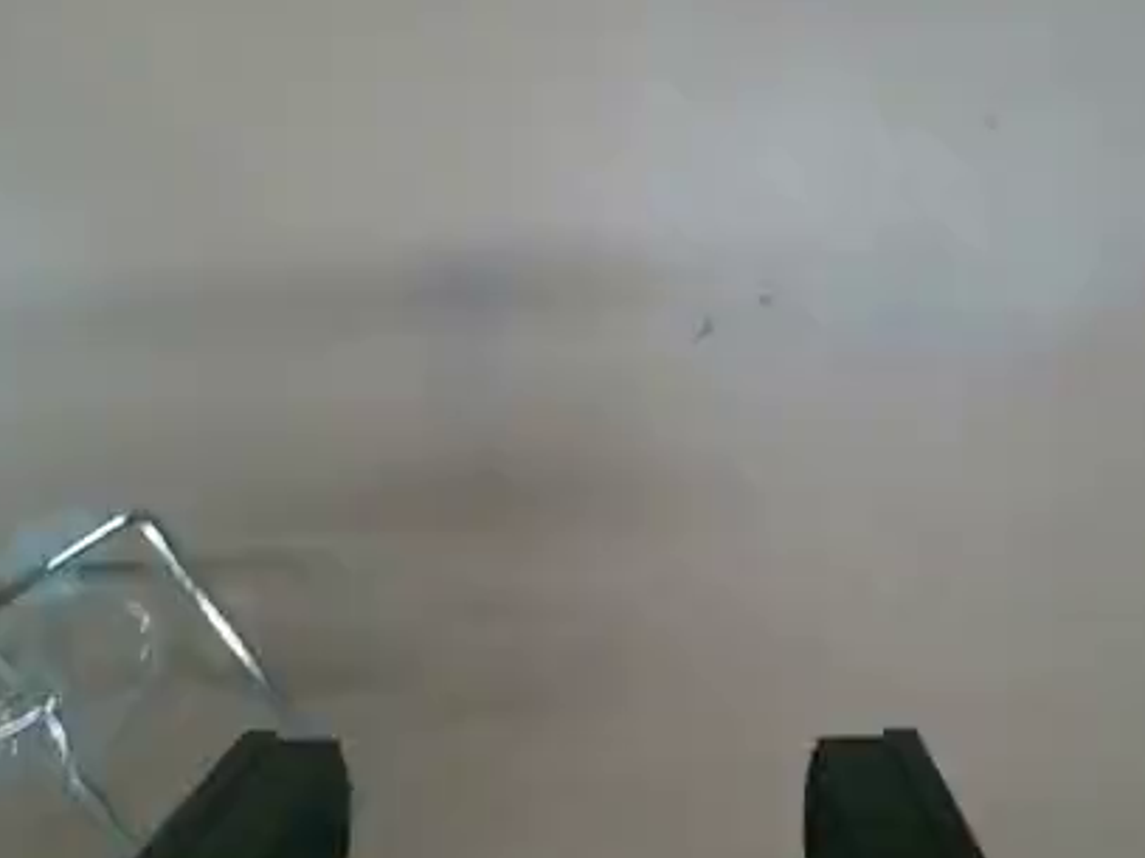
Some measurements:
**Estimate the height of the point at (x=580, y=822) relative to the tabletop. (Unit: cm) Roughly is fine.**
0 cm

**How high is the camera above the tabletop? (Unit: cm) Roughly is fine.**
54 cm

